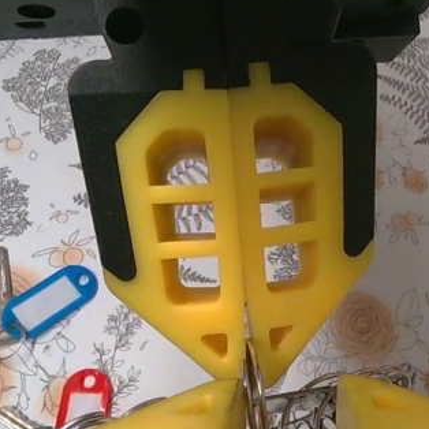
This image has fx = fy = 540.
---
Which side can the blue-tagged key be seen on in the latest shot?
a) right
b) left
b) left
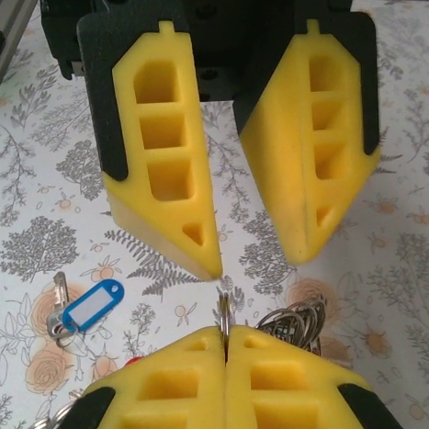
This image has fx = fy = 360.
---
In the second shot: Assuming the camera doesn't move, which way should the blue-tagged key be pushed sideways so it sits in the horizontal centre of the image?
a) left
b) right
b) right
